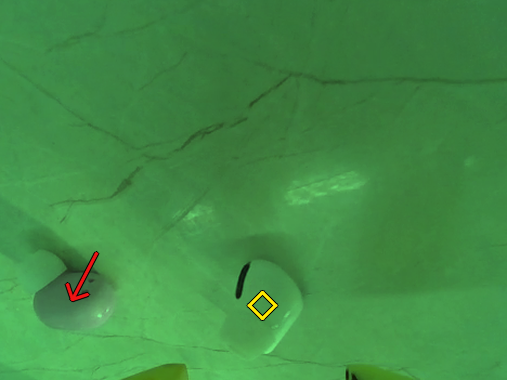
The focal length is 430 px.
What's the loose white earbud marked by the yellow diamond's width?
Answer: 0.015 m
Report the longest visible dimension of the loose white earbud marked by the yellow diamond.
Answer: 0.024 m
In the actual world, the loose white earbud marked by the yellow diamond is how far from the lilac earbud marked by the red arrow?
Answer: 0.049 m
